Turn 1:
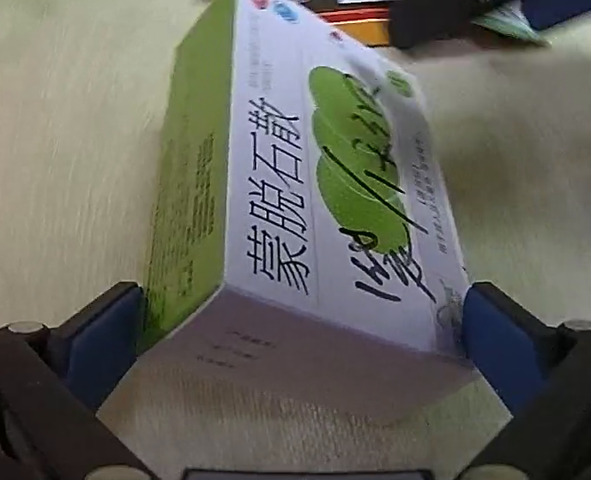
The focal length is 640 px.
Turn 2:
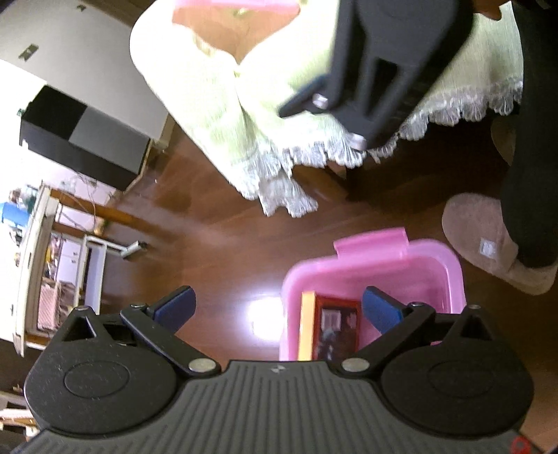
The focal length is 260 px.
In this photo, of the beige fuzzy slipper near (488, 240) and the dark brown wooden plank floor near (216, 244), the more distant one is the dark brown wooden plank floor.
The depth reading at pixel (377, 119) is four inches.
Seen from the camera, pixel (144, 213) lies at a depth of fifty-seven inches.
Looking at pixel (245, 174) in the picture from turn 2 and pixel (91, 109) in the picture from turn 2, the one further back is pixel (91, 109) in the picture from turn 2.
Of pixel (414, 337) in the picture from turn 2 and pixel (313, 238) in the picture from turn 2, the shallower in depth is pixel (414, 337) in the picture from turn 2.
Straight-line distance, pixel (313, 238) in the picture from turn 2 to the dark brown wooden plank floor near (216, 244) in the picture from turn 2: fifteen inches.
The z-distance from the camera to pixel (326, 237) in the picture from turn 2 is twenty-five inches.
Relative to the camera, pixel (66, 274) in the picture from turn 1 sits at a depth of nine inches.
